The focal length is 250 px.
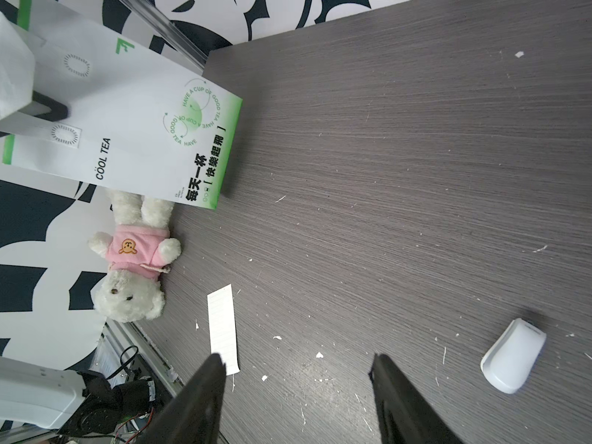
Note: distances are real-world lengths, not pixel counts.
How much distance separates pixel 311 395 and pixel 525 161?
0.364 meters

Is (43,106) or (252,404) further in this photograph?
(252,404)

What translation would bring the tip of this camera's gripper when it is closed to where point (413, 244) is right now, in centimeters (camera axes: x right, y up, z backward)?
(14.0, 2.6, -20.4)

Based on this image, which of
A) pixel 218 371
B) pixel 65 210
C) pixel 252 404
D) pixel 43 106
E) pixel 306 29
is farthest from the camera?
pixel 65 210

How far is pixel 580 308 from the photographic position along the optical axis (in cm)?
20.6

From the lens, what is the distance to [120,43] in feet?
1.138

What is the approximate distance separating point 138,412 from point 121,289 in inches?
8.85

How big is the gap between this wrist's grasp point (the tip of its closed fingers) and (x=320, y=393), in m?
0.285

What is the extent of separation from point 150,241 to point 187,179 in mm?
226

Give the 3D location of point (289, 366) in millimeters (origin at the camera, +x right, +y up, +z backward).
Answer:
(-9, -198, -363)

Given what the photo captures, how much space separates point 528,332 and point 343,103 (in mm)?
360

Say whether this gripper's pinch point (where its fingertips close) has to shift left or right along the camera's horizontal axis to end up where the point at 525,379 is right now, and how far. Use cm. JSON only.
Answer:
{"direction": "right", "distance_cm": 18.4}

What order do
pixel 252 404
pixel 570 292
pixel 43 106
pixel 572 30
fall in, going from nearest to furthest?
pixel 570 292 → pixel 572 30 → pixel 43 106 → pixel 252 404

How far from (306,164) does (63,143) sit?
334 mm

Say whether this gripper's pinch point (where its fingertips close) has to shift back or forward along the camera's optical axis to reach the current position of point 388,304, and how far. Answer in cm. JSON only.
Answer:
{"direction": "forward", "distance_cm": 20.6}

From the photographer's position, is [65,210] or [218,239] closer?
[218,239]

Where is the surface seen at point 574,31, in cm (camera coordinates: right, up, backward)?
(29.2, 18.5, -25.0)

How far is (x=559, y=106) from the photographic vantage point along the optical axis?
0.799 feet

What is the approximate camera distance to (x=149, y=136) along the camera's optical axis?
1.270ft

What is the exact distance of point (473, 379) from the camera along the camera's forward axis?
9.38 inches

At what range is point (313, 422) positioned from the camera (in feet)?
1.063

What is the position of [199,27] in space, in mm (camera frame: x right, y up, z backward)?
(-247, 469, -656)

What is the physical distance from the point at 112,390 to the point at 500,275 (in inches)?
25.57

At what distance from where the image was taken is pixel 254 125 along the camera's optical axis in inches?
21.35

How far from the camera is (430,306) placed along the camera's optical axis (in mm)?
274

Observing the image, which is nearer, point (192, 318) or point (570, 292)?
point (570, 292)

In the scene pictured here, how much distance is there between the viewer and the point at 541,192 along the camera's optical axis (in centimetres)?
23.8
